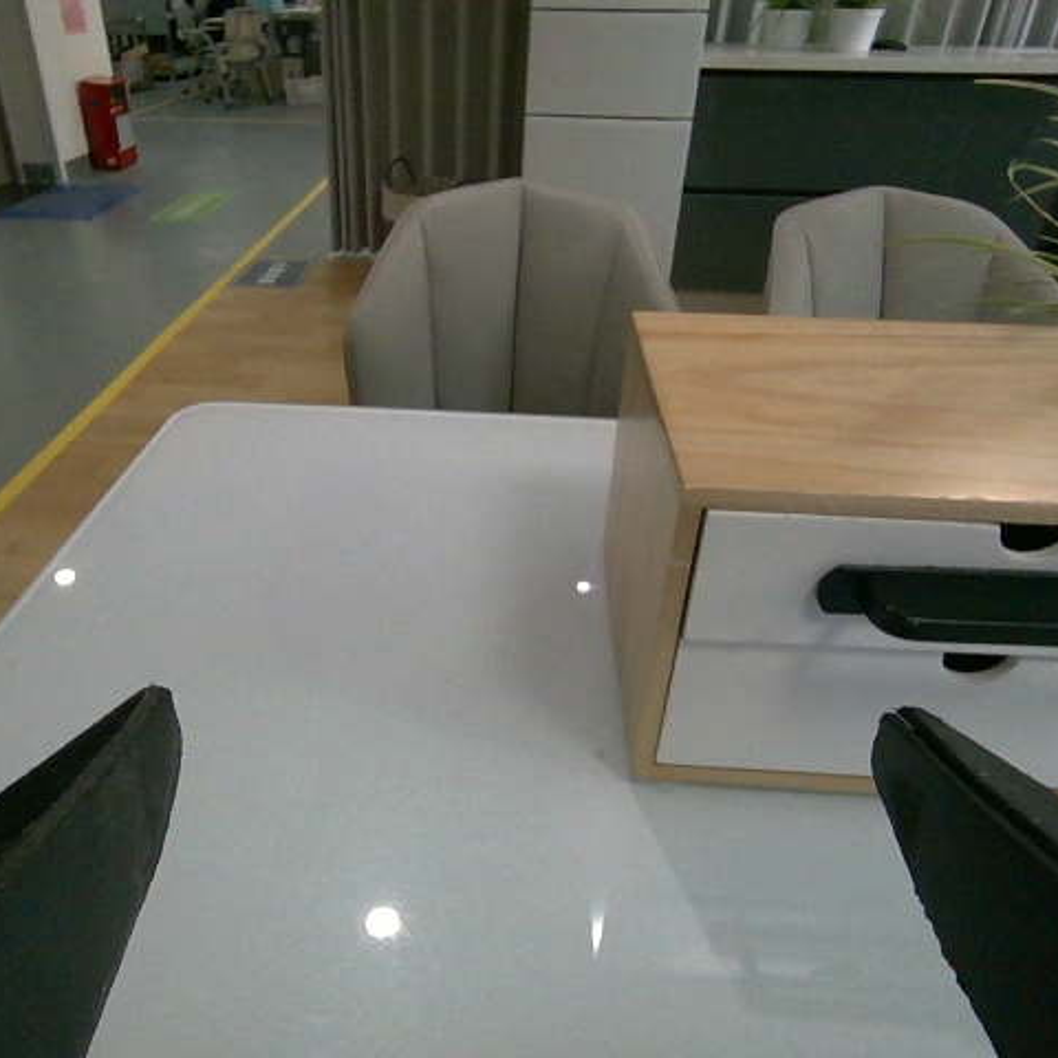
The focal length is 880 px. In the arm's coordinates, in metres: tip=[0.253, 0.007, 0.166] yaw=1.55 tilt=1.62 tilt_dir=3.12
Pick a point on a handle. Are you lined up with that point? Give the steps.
Handle: pixel (1010, 607)
Going straight down, the gripper lands: below the image
Offset right in the image ≈ 0.260 m
Offset up in the image ≈ 0.266 m
Image right, in the arm's axes = (cos(yaw), sin(yaw)) = (cos(1.55), sin(1.55)) = (0.021, 1.000)
Image up, in the arm's axes = (-sin(yaw), cos(yaw)) = (-1.000, 0.021)
Move = offset right * image right + offset up * image up = 0.260 * (0.021, 1.000) + 0.266 * (-1.000, 0.021) = (-0.261, 0.266) m
New position = tip + move = (0.253, 0.007) + (-0.261, 0.266) = (-0.008, 0.273) m
Distance to move = sqrt((-0.261)^2 + 0.266^2) = 0.373 m
Lined up (within 0.02 m)? 0.373 >= 0.02, so no
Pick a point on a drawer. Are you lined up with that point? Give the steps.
Drawer: pixel (761, 563)
Going straight down, the gripper lands: below the image
Offset right in the image ≈ 0.151 m
Offset up in the image ≈ 0.295 m
Image right, in the arm's axes = (cos(yaw), sin(yaw)) = (cos(1.55), sin(1.55)) = (0.021, 1.000)
Image up, in the arm's axes = (-sin(yaw), cos(yaw)) = (-1.000, 0.021)
Move = offset right * image right + offset up * image up = 0.151 * (0.021, 1.000) + 0.295 * (-1.000, 0.021) = (-0.292, 0.157) m
New position = tip + move = (0.253, 0.007) + (-0.292, 0.157) = (-0.039, 0.164) m
Distance to move = sqrt((-0.292)^2 + 0.157^2) = 0.332 m
Lined up (within 0.02 m)? 0.332 >= 0.02, so no
